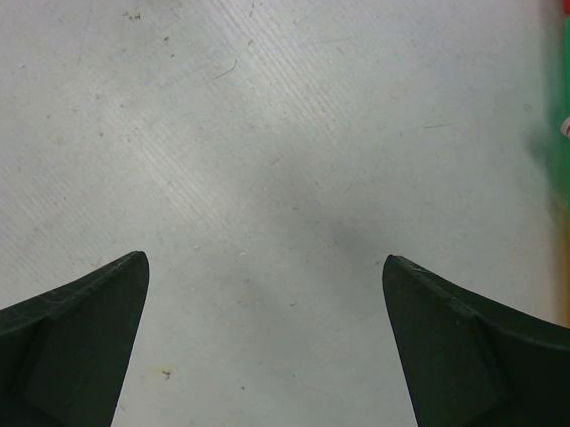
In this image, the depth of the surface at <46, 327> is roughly 8.0 centimeters.
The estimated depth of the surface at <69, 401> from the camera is 9.0 centimeters.
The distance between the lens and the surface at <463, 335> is 8.9 centimeters.
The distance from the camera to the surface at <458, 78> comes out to 26.1 centimeters.
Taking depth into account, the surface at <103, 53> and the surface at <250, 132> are 11.3 centimeters apart.
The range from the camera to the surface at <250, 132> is 27.1 centimeters.
